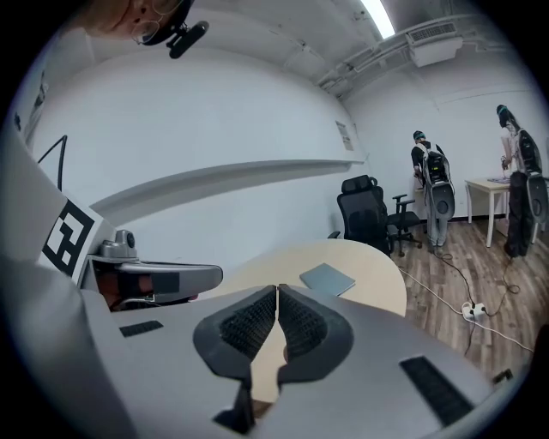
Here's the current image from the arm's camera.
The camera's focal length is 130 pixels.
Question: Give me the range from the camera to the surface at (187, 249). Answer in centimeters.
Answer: 79.2

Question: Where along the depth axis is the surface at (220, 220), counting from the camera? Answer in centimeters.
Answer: 93.7

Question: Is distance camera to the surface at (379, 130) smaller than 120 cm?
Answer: no

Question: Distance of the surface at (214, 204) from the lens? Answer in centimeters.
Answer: 91.9

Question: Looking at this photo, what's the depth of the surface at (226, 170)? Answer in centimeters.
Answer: 93.1

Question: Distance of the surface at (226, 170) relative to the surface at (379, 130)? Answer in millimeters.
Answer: 3081

